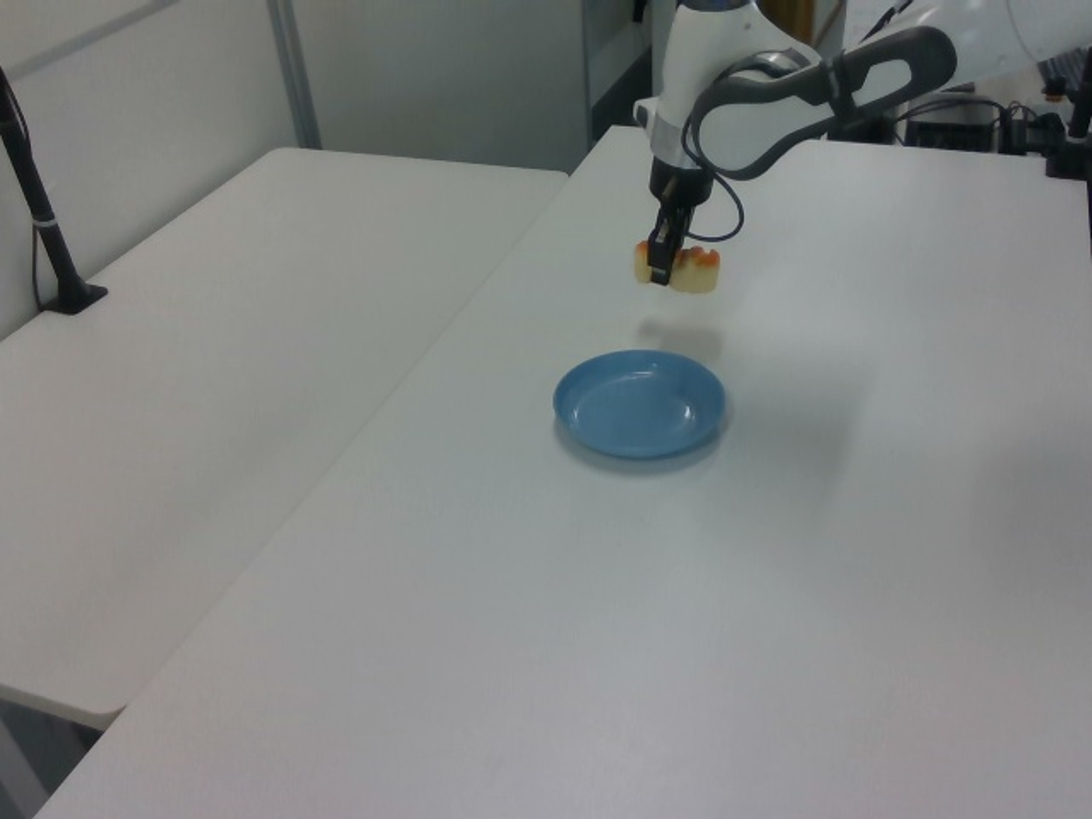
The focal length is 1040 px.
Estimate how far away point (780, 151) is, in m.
1.014
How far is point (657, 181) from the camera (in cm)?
121.0
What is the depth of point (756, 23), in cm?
106.4
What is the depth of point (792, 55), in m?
1.063
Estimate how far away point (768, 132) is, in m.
1.001
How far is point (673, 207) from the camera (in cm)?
121.6
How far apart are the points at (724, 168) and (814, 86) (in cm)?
12.1
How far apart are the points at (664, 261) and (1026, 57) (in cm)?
46.6
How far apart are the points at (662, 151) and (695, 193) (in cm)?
6.6
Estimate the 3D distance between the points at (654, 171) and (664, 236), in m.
0.076
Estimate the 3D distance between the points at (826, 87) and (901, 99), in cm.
6.8
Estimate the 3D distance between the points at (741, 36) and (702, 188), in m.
0.187
